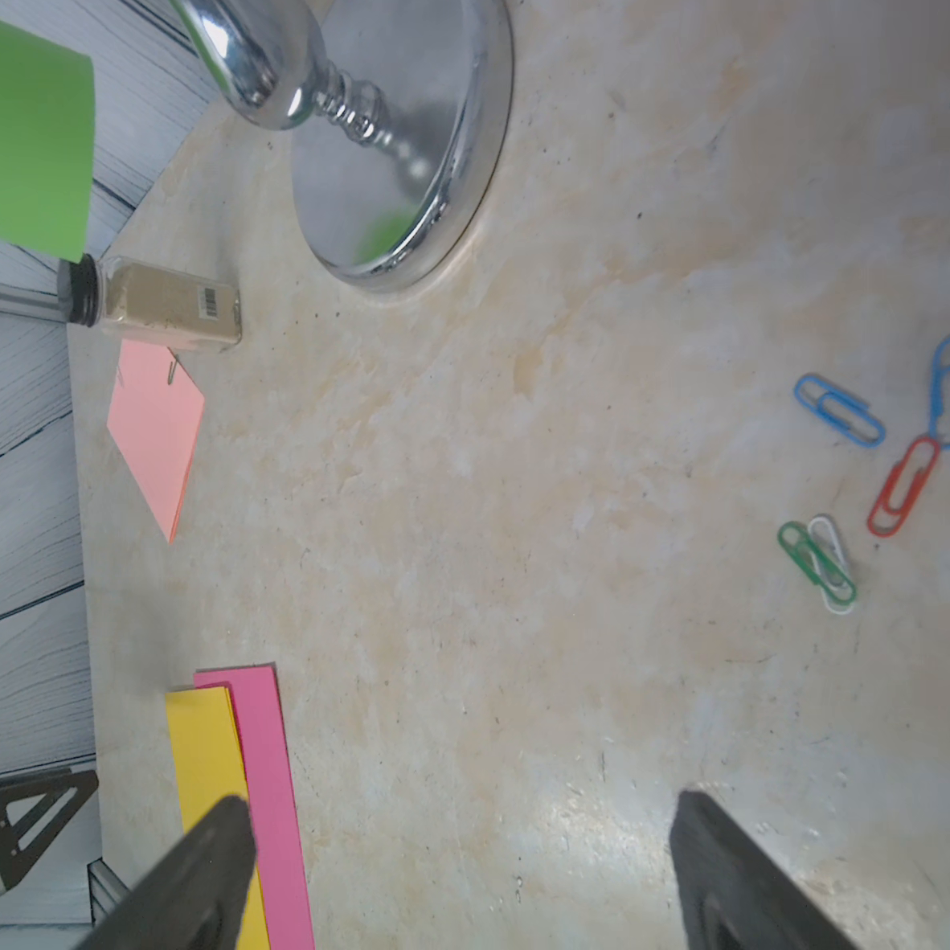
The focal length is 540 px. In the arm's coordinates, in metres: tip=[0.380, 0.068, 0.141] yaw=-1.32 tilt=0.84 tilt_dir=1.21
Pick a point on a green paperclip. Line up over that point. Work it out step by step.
Green paperclip: pixel (821, 570)
Going straight down, the gripper lands at: (713, 649)
Gap right in the image: about 0.031 m
Gap up in the image: about 0.029 m
Image right, in the arm's axes = (cos(yaw), sin(yaw)) = (cos(-1.32), sin(-1.32)) = (0.248, -0.969)
Image up, in the arm's axes = (-sin(yaw), cos(yaw)) = (0.969, 0.248)
Move = gap right * image right + gap up * image up = 0.031 * (0.248, -0.969) + 0.029 * (0.969, 0.248) = (0.036, -0.023) m
Goal = tip + move = (0.380, 0.068) + (0.036, -0.023) = (0.416, 0.045) m
Distance to move = sqrt(0.036^2 + (-0.023)^2) = 0.043 m
Lined up before moving (within 0.02 m)? 0.043 >= 0.02, so no
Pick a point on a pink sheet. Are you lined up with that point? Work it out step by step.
Pink sheet: pixel (252, 683)
Going straight down, the gripper lands at: (713, 649)
Gap right in the image: about -0.333 m
Gap up in the image: about -0.089 m
Image right, in the arm's axes = (cos(yaw), sin(yaw)) = (cos(-1.32), sin(-1.32)) = (0.248, -0.969)
Image up, in the arm's axes = (-sin(yaw), cos(yaw)) = (0.969, 0.248)
Move = gap right * image right + gap up * image up = -0.333 * (0.248, -0.969) + (-0.089) * (0.969, 0.248) = (-0.169, 0.301) m
Goal = tip + move = (0.380, 0.068) + (-0.169, 0.301) = (0.211, 0.369) m
Distance to move = sqrt((-0.169)^2 + 0.301^2) = 0.345 m
Lined up (within 0.02 m)? 0.345 >= 0.02, so no
